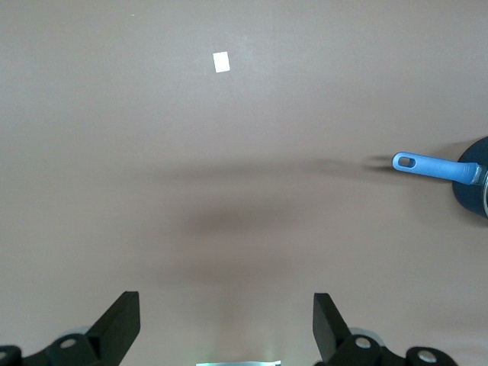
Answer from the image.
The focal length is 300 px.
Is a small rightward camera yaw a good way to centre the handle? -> Yes.
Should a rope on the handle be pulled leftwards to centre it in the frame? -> Yes.
